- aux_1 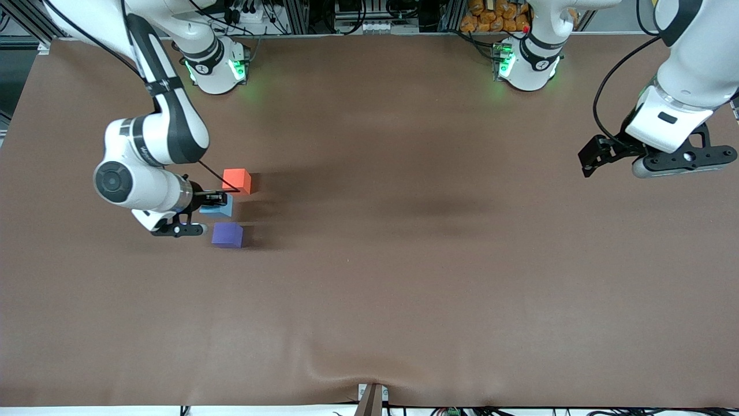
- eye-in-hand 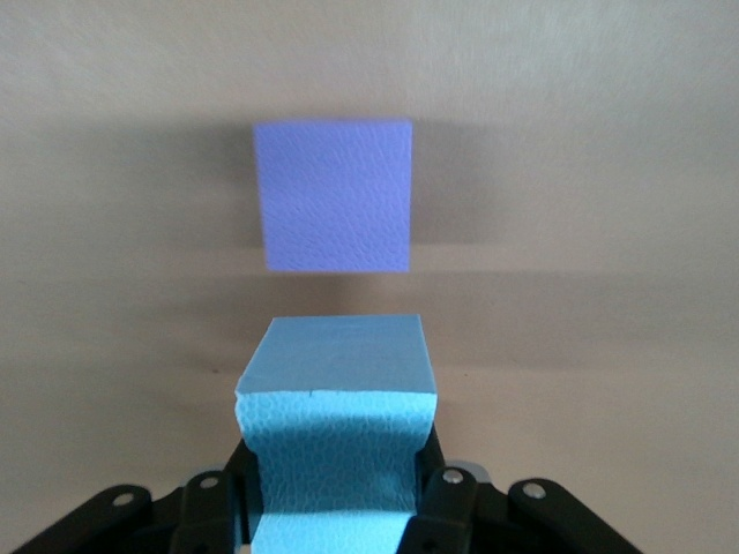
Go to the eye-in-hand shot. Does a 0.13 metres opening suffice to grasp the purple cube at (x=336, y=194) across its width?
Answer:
Yes.
